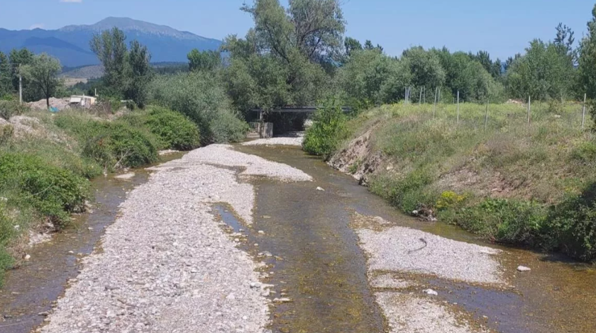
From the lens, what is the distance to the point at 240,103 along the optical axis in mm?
69375

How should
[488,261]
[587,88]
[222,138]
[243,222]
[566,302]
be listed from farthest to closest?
[222,138]
[587,88]
[243,222]
[488,261]
[566,302]

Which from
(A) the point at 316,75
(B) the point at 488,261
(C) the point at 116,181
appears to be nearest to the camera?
(B) the point at 488,261

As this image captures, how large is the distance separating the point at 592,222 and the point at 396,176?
1297 cm

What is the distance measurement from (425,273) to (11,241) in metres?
11.7

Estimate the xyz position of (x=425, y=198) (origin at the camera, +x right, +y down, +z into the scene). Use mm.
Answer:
(5523, 1369, 23453)

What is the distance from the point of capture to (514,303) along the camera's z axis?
12.9 metres

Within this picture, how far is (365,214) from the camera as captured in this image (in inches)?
907

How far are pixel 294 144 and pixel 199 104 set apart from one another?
12061mm

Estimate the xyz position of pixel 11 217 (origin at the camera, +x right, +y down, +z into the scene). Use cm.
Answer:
(-871, 156, 1645)

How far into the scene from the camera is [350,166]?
37875mm

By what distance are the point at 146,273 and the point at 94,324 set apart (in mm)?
3163

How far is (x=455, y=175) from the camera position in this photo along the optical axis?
81.7 ft

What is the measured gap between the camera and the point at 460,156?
86.8 ft

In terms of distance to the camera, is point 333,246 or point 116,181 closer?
point 333,246

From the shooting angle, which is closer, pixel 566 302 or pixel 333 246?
pixel 566 302

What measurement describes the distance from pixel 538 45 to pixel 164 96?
122 ft

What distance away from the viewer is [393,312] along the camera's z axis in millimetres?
12188

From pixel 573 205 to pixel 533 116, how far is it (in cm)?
1428

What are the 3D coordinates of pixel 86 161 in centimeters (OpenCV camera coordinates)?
(-1268, -28, 3250)

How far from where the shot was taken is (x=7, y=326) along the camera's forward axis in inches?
432

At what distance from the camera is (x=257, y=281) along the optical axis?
45.8ft
